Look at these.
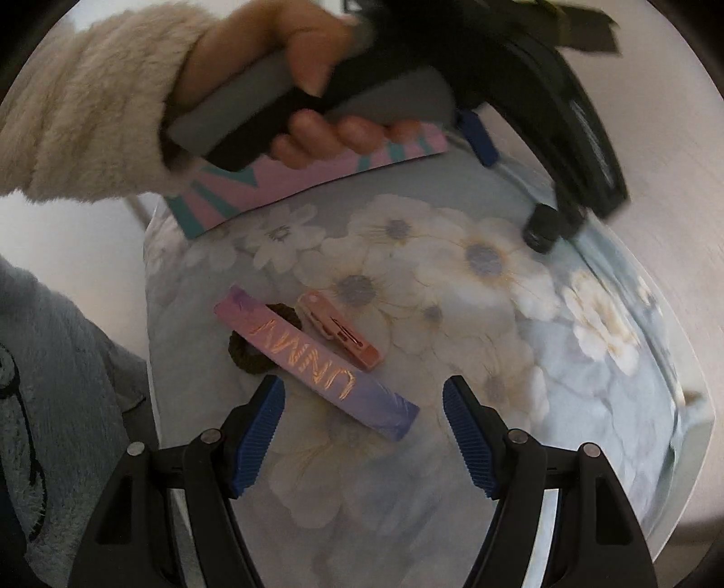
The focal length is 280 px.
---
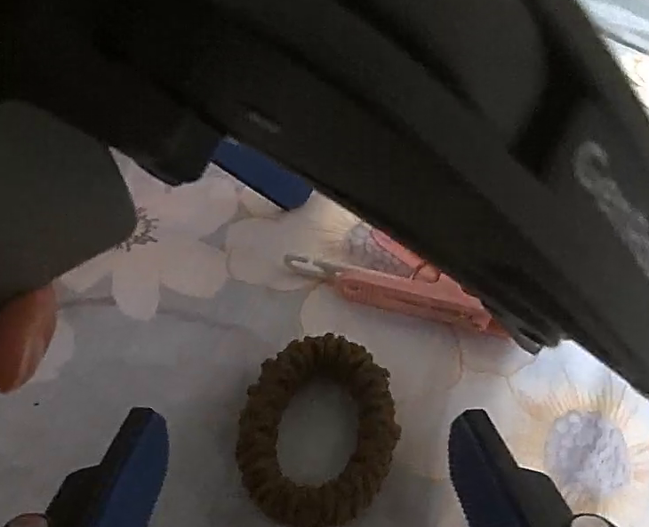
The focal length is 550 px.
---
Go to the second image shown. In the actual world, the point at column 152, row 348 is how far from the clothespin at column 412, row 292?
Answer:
roughly 0.077 m
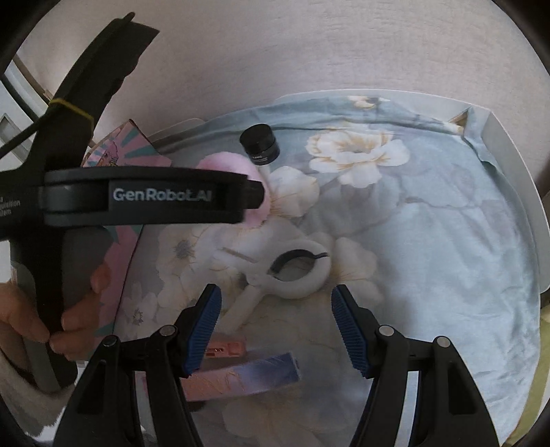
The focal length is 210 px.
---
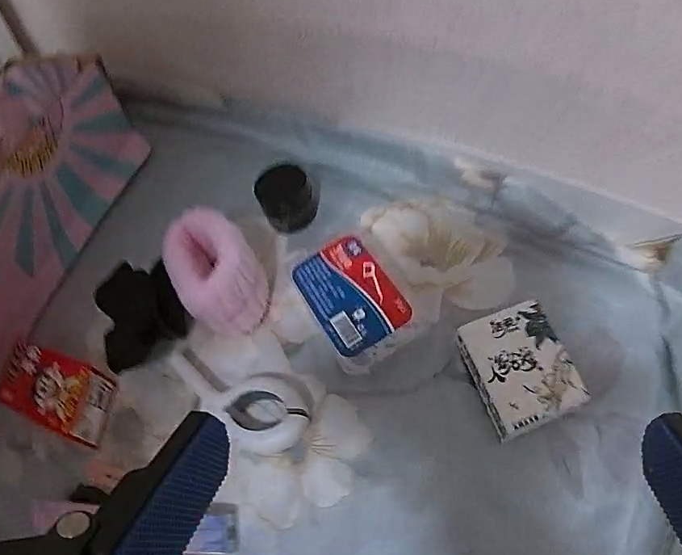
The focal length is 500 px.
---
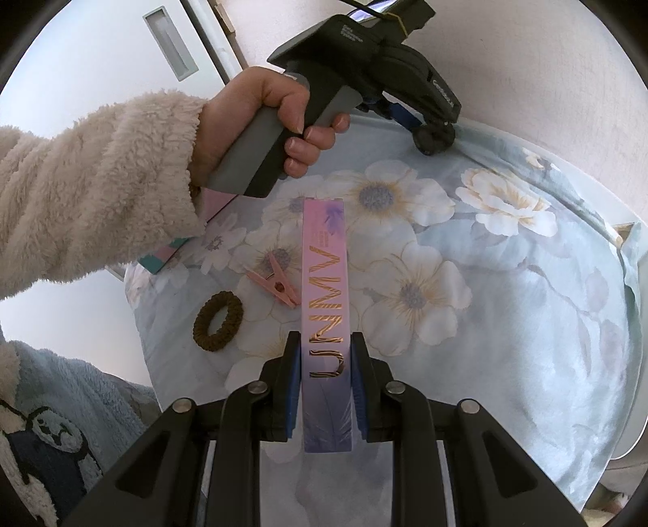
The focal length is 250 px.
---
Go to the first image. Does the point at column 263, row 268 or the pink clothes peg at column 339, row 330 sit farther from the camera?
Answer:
the point at column 263, row 268
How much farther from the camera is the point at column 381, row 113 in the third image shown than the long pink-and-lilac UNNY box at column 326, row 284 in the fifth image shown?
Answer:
0.044 m
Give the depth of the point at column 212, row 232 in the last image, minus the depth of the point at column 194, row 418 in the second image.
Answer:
0.116 m
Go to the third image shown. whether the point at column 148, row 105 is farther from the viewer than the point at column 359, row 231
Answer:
yep
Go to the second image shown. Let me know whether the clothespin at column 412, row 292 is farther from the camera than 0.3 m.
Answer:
nope
